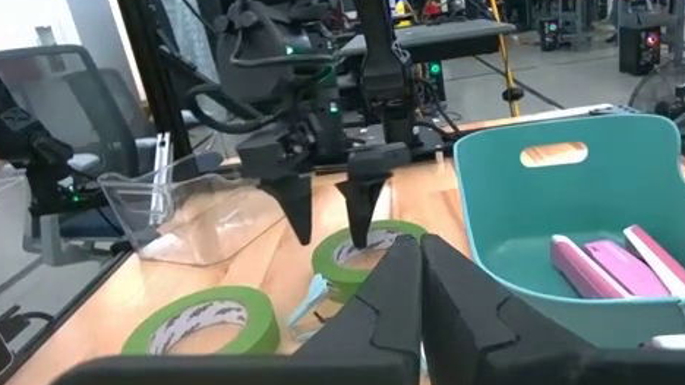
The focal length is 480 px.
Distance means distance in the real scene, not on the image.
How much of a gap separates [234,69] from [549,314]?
0.967 feet

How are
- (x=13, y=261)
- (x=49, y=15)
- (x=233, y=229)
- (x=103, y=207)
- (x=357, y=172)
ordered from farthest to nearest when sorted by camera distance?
(x=49, y=15), (x=13, y=261), (x=103, y=207), (x=233, y=229), (x=357, y=172)

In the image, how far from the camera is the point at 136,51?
2.383 ft

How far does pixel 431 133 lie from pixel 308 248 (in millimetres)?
349

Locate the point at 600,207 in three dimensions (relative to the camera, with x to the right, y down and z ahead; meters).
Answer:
(0.244, 0.014, 0.430)

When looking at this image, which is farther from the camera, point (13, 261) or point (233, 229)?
point (13, 261)

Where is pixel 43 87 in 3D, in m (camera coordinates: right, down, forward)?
(-1.137, -0.404, 1.872)

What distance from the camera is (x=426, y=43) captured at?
1172mm

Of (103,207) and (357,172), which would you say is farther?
(103,207)

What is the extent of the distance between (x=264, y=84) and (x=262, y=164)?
0.07 metres

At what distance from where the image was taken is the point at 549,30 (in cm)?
515.0

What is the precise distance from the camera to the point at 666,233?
1.234 ft

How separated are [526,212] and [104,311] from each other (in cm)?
43.5

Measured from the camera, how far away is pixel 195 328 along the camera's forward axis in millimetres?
433

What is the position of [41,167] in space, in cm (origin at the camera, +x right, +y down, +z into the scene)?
(-49.5, -4.2, 81.6)

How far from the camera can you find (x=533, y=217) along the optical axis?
0.45 m

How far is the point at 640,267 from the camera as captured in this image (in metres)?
0.34

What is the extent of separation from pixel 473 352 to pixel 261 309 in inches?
13.97

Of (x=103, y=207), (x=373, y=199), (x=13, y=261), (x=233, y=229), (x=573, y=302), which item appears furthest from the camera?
(x=13, y=261)

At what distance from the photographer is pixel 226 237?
0.56 metres

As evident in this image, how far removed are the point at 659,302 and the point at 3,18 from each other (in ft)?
17.63

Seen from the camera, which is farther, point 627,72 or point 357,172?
point 627,72

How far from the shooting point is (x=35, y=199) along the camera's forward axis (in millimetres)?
839
